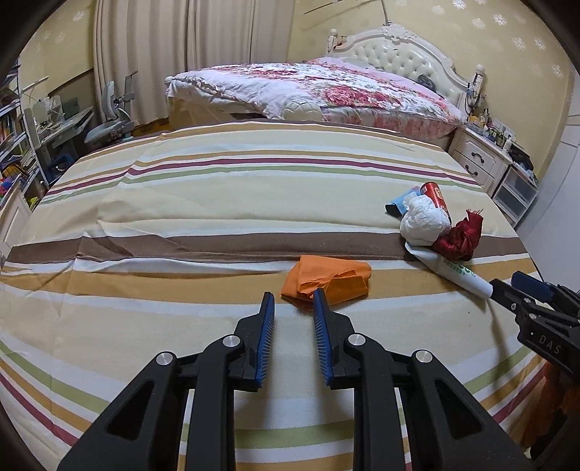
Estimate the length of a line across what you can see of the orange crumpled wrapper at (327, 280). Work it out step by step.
Physical size ≈ 5.3 cm
Opposite edges: (287, 275), (369, 286)
Size in pixels = √((369 - 287)² + (286 - 275)²) = 83 px
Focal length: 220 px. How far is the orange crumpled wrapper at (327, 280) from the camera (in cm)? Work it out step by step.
Depth = focal length · physical size / size in pixels = 220 · 5.3 / 83 = 14.0 cm
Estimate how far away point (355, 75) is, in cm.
138.7
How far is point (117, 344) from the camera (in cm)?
9.8
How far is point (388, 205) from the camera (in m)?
0.194
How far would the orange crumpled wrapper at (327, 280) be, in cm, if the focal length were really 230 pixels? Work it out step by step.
Depth = focal length · physical size / size in pixels = 230 · 5.3 / 83 = 14.7 cm
